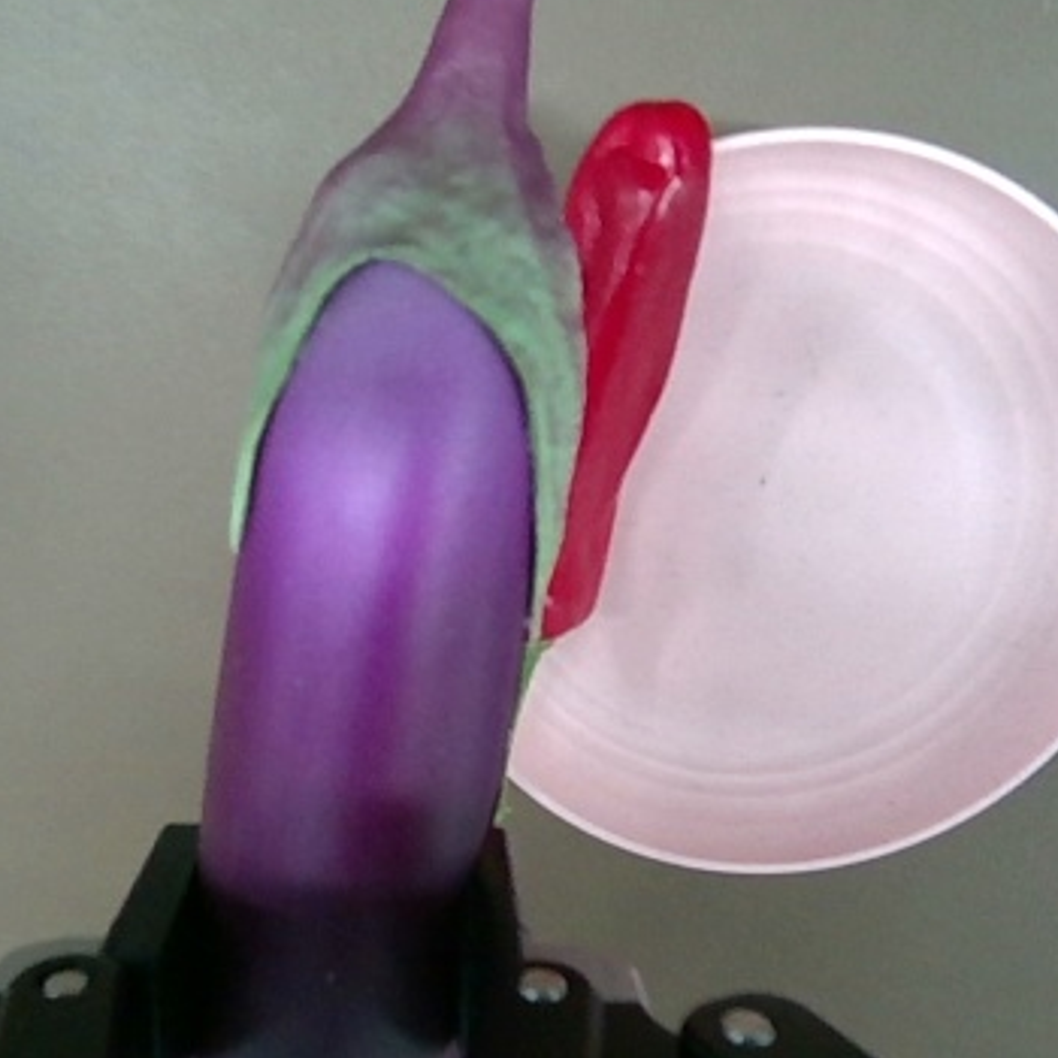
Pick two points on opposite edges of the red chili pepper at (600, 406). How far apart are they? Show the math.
Actual size ≈ 13.1 cm
Edge pixels: (558, 638), (656, 100)
Size in the image = √((656 - 558)² + (638 - 100)²) = 547 px
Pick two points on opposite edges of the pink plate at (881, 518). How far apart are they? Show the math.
Actual size ≈ 19.0 cm
Edge pixels: (765, 872), (1003, 177)
Size in the image = √((1003 - 765)² + (872 - 177)²) = 735 px
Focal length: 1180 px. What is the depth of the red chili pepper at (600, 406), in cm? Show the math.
Depth = focal length × actual size / size in the image = 1180 × 13.1 / 547 = 28.3 cm
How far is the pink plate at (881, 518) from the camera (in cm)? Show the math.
Depth = focal length × actual size / size in the image = 1180 × 19.0 / 735 = 30.5 cm
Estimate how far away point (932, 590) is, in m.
0.321
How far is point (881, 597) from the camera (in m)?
0.323
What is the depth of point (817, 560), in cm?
32.2
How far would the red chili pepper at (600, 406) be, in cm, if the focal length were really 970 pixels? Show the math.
Depth = focal length × actual size / size in the image = 970 × 13.1 / 547 = 23.2 cm
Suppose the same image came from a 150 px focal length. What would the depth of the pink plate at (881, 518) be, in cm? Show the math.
Depth = focal length × actual size / size in the image = 150 × 19.0 / 735 = 3.9 cm
